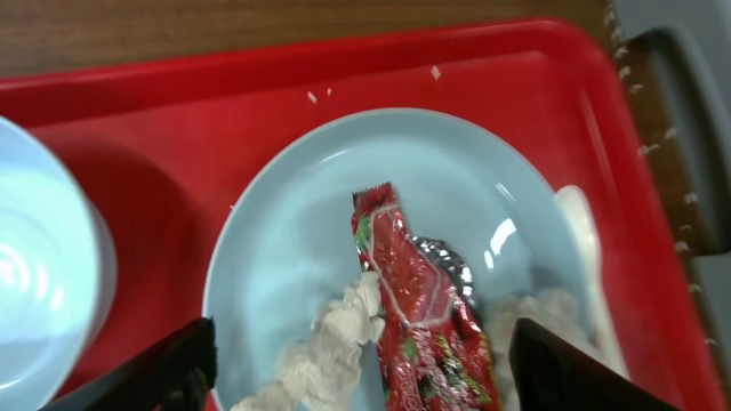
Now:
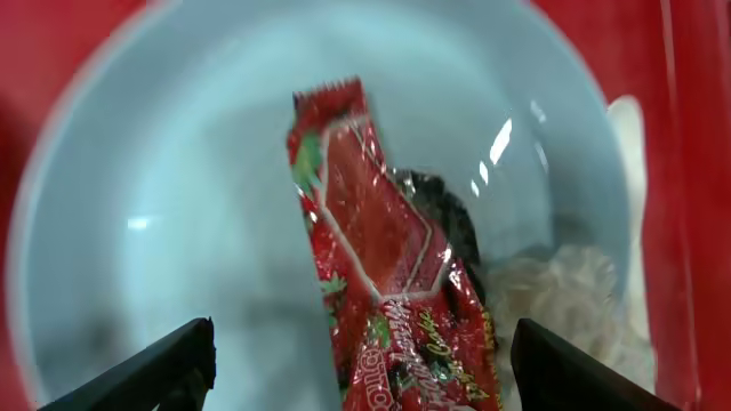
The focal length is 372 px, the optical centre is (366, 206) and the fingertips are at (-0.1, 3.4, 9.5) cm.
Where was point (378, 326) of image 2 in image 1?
[408, 346]
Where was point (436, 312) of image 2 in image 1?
[448, 334]
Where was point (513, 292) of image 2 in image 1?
[502, 319]
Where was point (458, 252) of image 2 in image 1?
[460, 291]
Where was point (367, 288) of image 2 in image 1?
[400, 318]
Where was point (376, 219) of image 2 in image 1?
[404, 269]
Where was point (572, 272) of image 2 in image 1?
[544, 305]
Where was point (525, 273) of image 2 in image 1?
[510, 306]
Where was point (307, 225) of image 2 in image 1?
[367, 268]
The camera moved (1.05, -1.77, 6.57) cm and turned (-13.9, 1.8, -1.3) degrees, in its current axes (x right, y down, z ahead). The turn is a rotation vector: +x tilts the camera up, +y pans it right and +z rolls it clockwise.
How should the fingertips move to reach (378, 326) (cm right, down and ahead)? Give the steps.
Match in image 1: (408, 346)
Lens distortion: small
With the camera's turn undone = (408, 346) rotated by (13.9, -1.8, 1.3) degrees = (392, 250)
Disparity in y = 250 - 326 = -76 px
Pixels from centre = 250 - 206 = 44 px
Depth = (focal length · move down - pixels from centre · move ahead) / disparity = (372 · (-1.77) - 44 · 6.57) / (-76) = (-658.44 - 289.08) / (-76) = -947.52 / (-76) = 12.5 cm
Right of the camera = (x - centre x) · depth / focal length = (378 - 366) · 12.5 / 372 = 0.4 cm
Down from the camera = (y - centre y) · depth / focal length = (326 - 206) · 12.5 / 372 = 4.0 cm
Offset = (right, down, depth) - fingertips = (0.4, 4.0, 12.5) - (-0.1, 3.4, 9.5) = (0.5, 0.6, 3.0) cm
Between the fingers? no
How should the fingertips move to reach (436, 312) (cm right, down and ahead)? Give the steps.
Match in image 1: (448, 334)
Lens distortion: small
With the camera's turn undone = (448, 334) rotated by (13.9, -1.8, 1.3) degrees = (430, 240)
Disparity in y = 240 - 312 = -72 px
Pixels from centre = 240 - 206 = 34 px
Depth = (focal length · move down - pixels from centre · move ahead) / disparity = (372 · (-1.77) - 34 · 6.57) / (-72) = (-658.44 - 223.38) / (-72) = -881.82 / (-72) = 12.2 cm
Right of the camera = (x - centre x) · depth / focal length = (436 - 366) · 12.2 / 372 = 2.3 cm
Down from the camera = (y - centre y) · depth / focal length = (312 - 206) · 12.2 / 372 = 3.5 cm
Offset = (right, down, depth) - fingertips = (2.3, 3.5, 12.2) - (-0.1, 3.4, 9.5) = (2.4, 0.1, 2.7) cm
Between the fingers? no
